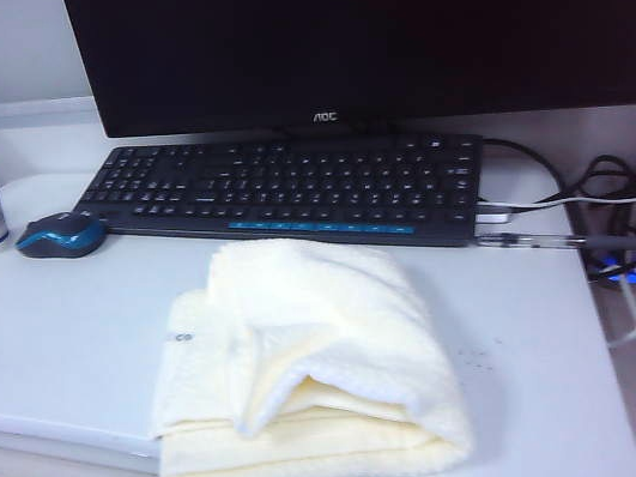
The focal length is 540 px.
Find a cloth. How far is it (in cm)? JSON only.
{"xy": [307, 379], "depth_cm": 31.0}
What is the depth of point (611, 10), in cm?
43.2
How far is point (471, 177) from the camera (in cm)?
49.9
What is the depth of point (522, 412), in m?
0.32
